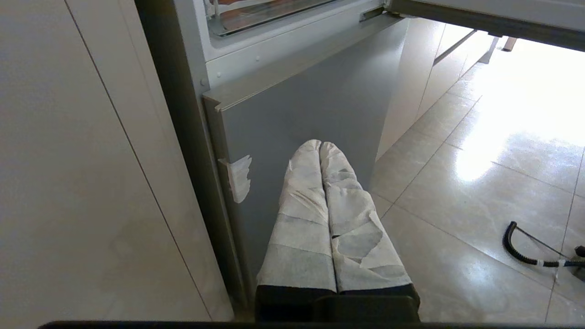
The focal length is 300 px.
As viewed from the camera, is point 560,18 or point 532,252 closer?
point 560,18

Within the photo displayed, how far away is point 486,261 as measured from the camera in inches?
47.94

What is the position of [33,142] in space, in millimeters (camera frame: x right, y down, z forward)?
(-288, -27, 327)

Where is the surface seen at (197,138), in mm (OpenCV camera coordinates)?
(-160, -48, 498)

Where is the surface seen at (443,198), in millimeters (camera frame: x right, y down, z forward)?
(732, 150, 1439)

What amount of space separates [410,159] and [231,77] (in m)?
1.349

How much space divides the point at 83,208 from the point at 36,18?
0.785 ft

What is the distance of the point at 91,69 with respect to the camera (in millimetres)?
336

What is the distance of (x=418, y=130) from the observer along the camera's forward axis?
5.847 feet

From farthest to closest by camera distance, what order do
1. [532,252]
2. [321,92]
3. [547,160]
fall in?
[547,160] → [532,252] → [321,92]

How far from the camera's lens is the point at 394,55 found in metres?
0.832

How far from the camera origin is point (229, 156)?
1.605 ft

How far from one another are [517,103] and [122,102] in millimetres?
2503

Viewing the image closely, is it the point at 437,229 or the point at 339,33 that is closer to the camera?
the point at 339,33

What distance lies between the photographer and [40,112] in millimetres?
319

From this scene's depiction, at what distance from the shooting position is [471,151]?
1686 mm

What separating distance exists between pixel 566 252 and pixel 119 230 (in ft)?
5.541

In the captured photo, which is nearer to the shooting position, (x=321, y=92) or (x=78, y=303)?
(x=78, y=303)

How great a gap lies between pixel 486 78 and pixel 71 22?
2.689 m

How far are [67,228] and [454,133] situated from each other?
6.286 feet

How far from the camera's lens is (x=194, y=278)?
694mm

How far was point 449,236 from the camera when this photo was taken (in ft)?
4.242

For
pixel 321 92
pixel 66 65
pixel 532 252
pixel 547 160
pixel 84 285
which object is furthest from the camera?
pixel 547 160
